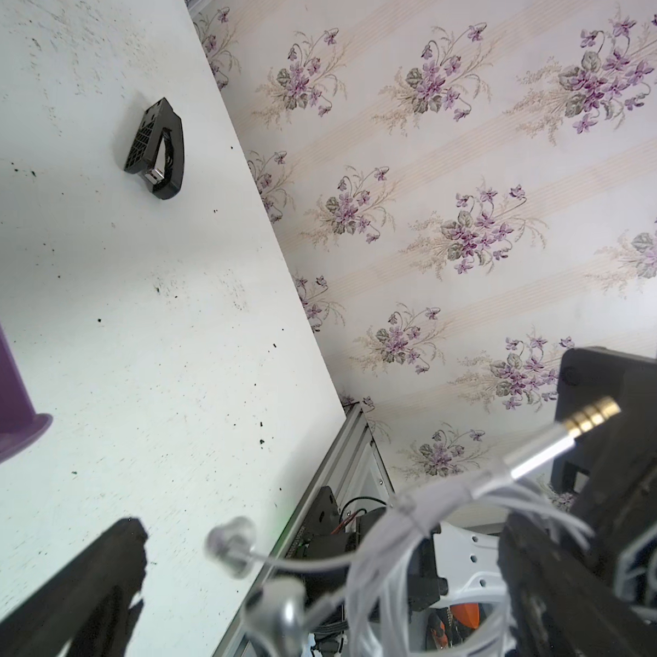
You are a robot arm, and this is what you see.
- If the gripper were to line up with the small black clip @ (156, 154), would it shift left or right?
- Left.
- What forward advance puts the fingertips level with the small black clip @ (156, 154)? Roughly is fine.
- 34cm.
